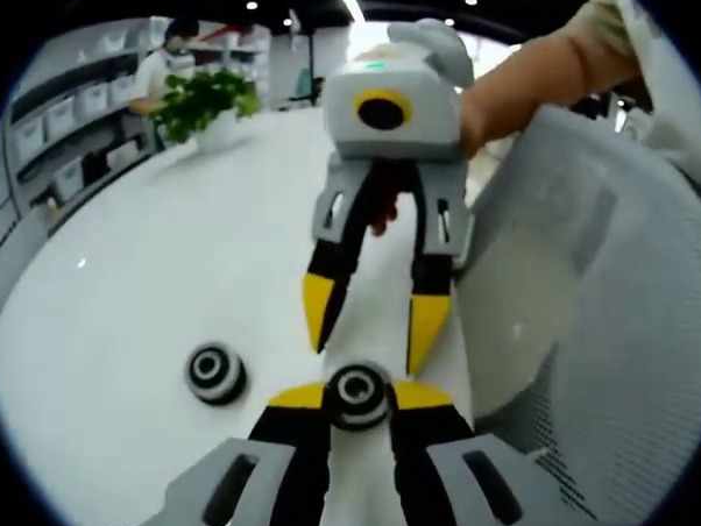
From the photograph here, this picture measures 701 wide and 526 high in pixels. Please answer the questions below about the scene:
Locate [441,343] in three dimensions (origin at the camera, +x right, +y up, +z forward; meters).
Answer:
(0.066, -0.058, 0.164)

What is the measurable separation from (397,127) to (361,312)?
5.24 inches

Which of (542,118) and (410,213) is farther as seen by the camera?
(410,213)

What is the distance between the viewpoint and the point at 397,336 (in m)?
0.17

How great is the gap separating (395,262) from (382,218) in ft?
0.20

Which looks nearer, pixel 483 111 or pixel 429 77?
pixel 429 77

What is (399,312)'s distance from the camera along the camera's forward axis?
18.8cm

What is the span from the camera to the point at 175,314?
0.18 m

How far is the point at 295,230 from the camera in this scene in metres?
0.28

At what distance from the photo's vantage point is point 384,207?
0.595 ft

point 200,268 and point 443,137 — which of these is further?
point 200,268

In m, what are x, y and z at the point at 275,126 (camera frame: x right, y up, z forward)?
(-0.324, 0.590, 0.918)

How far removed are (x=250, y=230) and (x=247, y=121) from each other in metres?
1.35

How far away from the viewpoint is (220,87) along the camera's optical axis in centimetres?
49.1

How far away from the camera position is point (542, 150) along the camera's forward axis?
0.16m

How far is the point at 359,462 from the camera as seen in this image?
0.10 meters

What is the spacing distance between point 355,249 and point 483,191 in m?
0.16

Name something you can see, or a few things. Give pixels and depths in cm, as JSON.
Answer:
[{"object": "wheel", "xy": [358, 397], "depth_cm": 12.0}]
